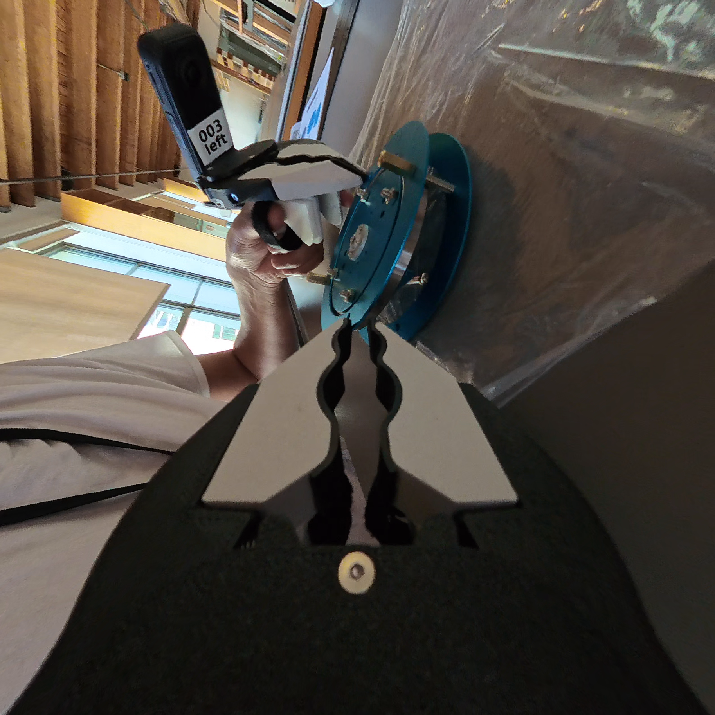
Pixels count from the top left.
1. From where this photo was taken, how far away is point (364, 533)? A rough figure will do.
That's 17cm.
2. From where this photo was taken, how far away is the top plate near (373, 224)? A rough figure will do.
That's 16cm.
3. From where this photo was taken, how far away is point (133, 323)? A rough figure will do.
That's 261cm.
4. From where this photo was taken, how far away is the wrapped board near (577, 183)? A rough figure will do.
That's 10cm.
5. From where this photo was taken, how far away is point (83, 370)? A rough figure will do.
That's 33cm.
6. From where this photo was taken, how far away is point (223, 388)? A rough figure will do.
That's 46cm.
